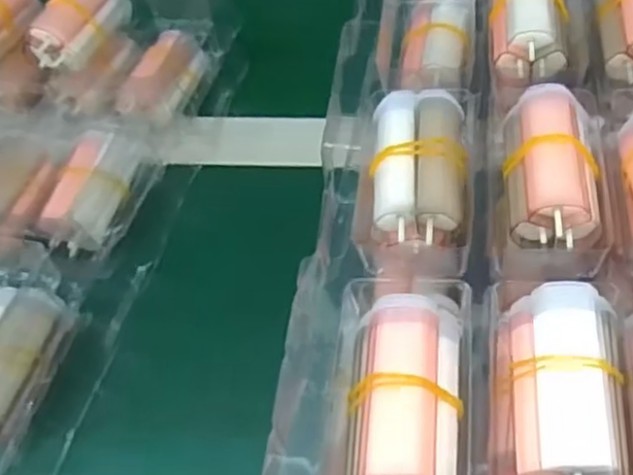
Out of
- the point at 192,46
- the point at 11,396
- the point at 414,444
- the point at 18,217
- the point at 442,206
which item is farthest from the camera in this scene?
the point at 192,46

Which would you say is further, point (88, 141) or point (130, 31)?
point (130, 31)

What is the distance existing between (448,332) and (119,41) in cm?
31.9

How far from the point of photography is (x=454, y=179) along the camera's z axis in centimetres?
26.2

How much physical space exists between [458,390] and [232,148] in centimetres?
25.0

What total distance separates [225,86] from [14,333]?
0.20 metres

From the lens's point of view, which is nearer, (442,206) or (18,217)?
(442,206)

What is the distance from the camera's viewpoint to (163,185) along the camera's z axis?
411 mm

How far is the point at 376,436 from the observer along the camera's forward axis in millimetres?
209

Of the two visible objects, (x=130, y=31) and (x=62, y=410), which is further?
(x=130, y=31)

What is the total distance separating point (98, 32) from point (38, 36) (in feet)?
0.11

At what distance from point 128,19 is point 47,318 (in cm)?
20.6

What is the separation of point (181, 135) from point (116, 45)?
0.280 feet

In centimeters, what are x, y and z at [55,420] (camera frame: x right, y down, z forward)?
(-11.5, 8.2, 33.8)

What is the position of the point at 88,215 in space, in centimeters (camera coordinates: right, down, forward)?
(-10.8, -1.1, 35.7)

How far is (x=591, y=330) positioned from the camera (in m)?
0.21

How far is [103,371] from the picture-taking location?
351 millimetres

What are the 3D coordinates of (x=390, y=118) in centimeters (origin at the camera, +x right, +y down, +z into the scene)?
(3.1, -4.9, 28.0)

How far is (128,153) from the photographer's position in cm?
38.2

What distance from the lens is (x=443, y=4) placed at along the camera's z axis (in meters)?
0.36

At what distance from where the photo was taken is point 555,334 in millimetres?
215

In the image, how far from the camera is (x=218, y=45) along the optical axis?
0.43m

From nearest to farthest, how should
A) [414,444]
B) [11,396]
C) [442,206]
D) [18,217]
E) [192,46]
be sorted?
1. [414,444]
2. [442,206]
3. [11,396]
4. [18,217]
5. [192,46]
